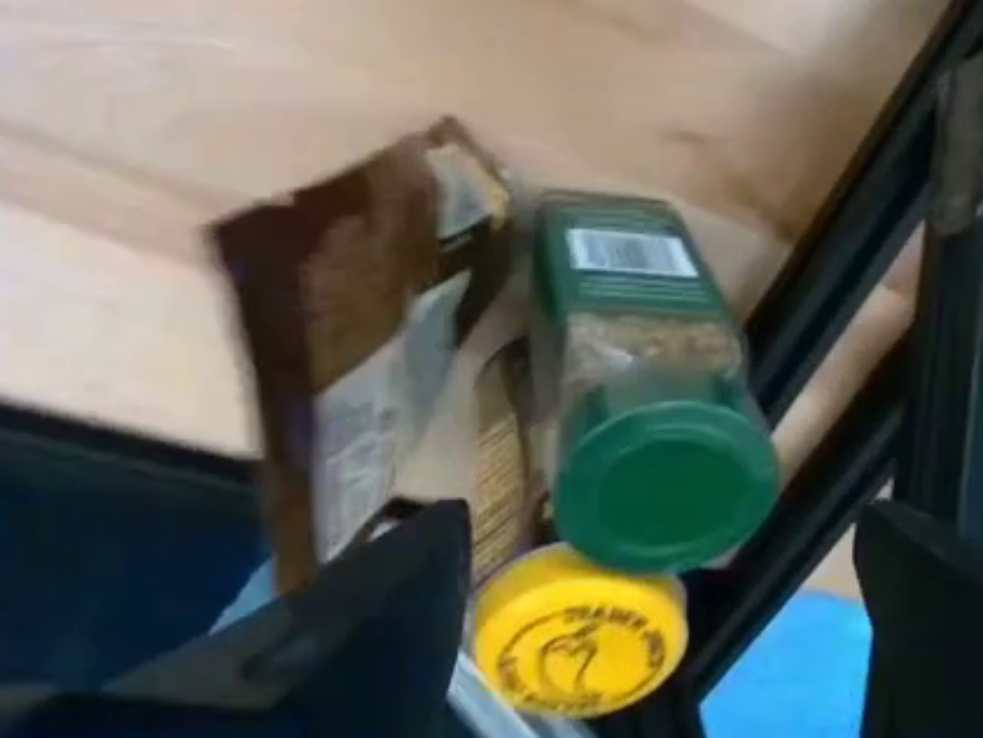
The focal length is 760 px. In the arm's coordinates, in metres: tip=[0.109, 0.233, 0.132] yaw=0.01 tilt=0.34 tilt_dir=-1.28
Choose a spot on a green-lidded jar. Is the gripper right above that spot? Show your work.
Green-lidded jar: pixel (643, 391)
Going straight down, the gripper lands at: (594, 156)
Gap right in the image ~ 0.000 m
Gap up in the image ~ -0.007 m
Image right, in the arm's axes = (cos(yaw), sin(yaw)) = (cos(0.01), sin(0.01)) = (1.000, 0.010)
Image up, in the arm's axes = (-sin(yaw), cos(yaw)) = (-0.010, 1.000)
Move = gap right * image right + gap up * image up = 0.000 * (1.000, 0.010) + (-0.007) * (-0.010, 1.000) = (0.000, -0.007) m
New position = tip + move = (0.109, 0.233) + (0.000, -0.007) = (0.109, 0.226) m
Distance to move = sqrt(0.000**2 + (-0.007)**2) = 0.007 m
Lined up (within 0.02 m)? 0.007 < 0.02, so yes
